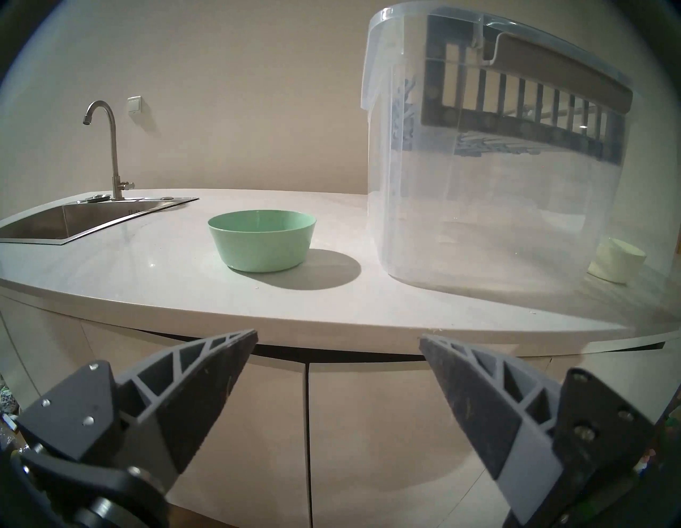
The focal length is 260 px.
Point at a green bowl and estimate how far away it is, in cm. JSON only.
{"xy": [261, 240], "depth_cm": 23.9}
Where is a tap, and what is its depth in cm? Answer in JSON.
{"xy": [119, 186], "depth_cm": 68.7}
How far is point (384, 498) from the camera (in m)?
0.245
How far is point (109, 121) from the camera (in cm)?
61.3
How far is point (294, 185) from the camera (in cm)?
116.0
